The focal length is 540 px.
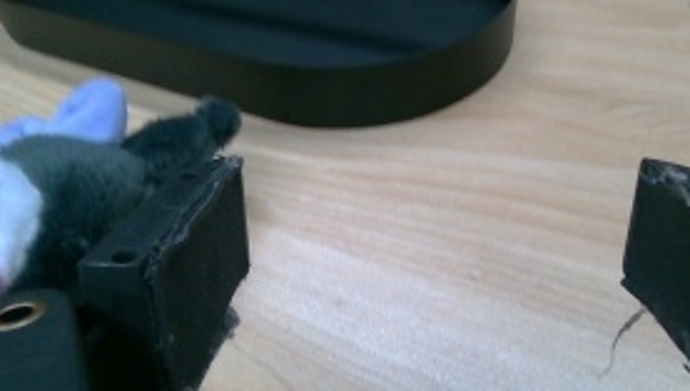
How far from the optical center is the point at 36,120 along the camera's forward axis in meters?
0.18

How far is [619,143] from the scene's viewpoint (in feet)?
0.63

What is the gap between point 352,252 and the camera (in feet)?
0.57

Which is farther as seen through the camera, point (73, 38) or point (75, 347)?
point (73, 38)

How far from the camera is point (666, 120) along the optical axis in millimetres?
198

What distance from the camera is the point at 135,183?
0.495 ft

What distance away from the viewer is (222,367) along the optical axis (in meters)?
0.15

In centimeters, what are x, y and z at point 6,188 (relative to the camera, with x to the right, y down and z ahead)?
(-8.0, -0.2, 13.6)

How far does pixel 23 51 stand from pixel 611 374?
0.30m

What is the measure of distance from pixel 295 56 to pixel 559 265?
0.511ft

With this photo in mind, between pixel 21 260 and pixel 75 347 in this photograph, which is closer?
pixel 75 347

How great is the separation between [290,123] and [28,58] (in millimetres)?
156

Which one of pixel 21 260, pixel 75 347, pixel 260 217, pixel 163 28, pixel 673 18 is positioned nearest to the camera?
pixel 75 347

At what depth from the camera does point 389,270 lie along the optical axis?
16.7cm

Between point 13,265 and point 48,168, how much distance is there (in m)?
0.03

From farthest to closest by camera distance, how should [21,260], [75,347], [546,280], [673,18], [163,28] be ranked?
[163,28], [673,18], [546,280], [21,260], [75,347]

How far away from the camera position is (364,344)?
0.498 feet

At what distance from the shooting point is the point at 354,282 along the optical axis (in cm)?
16.6

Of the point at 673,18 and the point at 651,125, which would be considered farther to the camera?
the point at 673,18

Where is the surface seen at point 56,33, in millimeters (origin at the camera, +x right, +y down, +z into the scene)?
(-134, -76, 262)

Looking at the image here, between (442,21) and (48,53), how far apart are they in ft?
0.65

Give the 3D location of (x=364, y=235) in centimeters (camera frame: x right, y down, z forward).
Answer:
(0.7, 1.3, 17.8)
